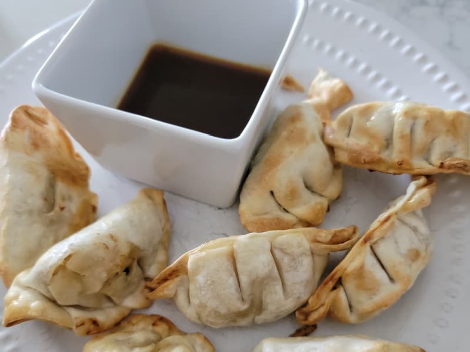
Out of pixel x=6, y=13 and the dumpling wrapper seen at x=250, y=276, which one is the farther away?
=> Pixel x=6, y=13
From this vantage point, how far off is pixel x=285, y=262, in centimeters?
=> Around 29 cm
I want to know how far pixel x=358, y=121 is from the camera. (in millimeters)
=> Around 317 mm
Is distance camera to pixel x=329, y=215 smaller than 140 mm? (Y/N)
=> N
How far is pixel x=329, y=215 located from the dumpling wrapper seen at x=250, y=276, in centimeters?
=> Around 6 cm
